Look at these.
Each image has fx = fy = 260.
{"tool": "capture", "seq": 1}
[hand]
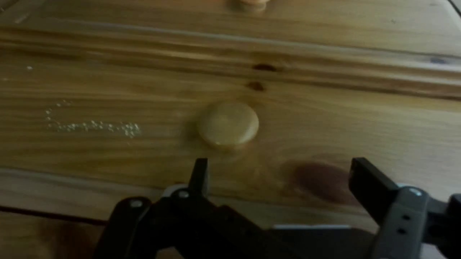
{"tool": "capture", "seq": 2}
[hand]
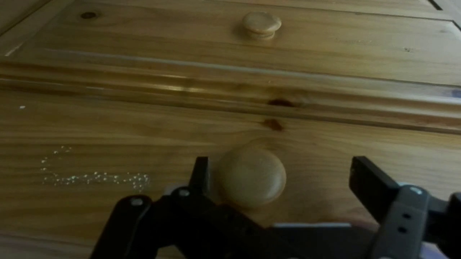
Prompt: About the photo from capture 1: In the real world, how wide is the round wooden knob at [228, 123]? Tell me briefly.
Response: Something like 5 cm.

